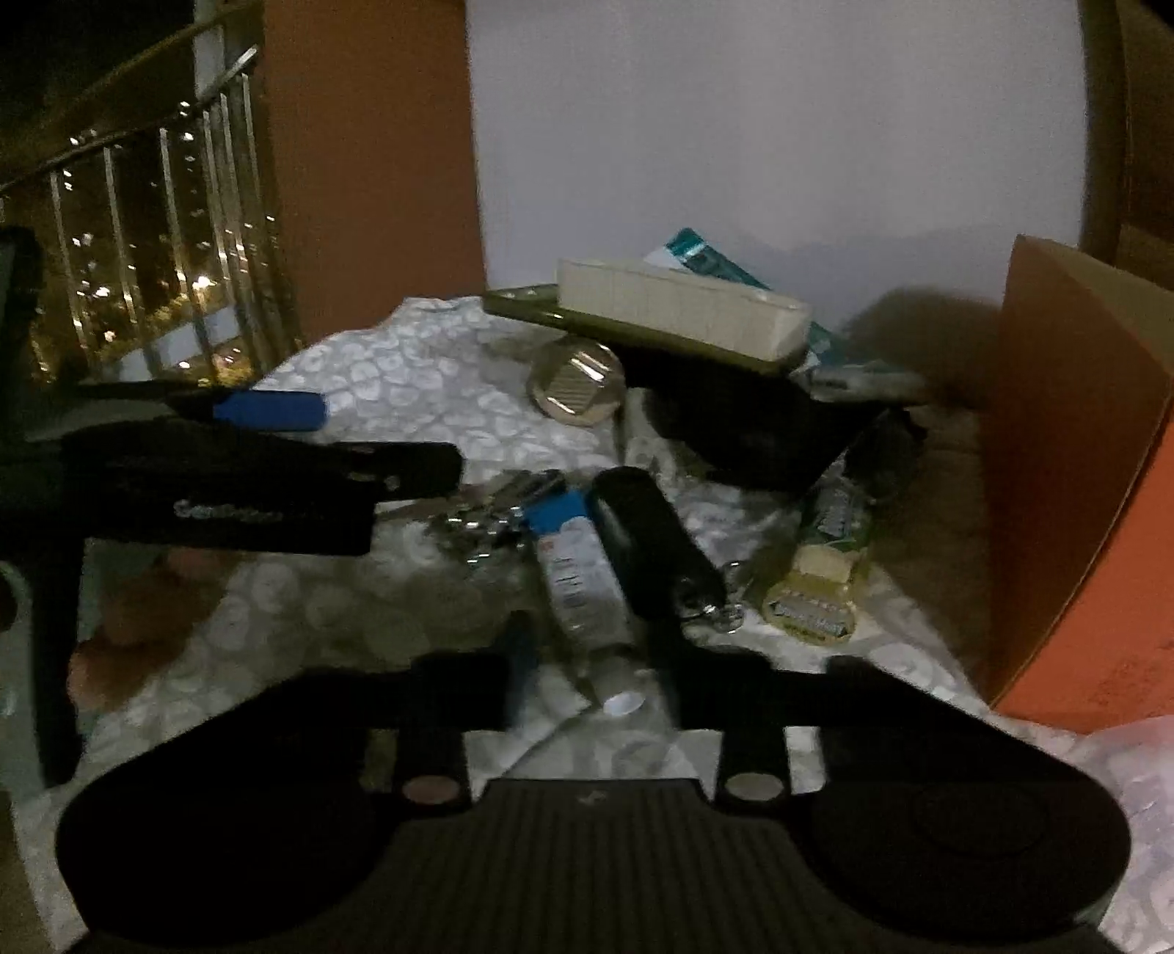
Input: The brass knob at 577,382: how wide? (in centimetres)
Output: approx. 4.7 centimetres
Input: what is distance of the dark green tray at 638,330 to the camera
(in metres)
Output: approx. 0.231 metres
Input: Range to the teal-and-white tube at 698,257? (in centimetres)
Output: approx. 32.0 centimetres
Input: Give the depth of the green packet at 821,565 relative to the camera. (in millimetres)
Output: approx. 158 millimetres
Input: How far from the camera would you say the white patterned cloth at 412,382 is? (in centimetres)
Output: approx. 31.6 centimetres
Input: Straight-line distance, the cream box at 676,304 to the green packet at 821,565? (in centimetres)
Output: approx. 12.7 centimetres
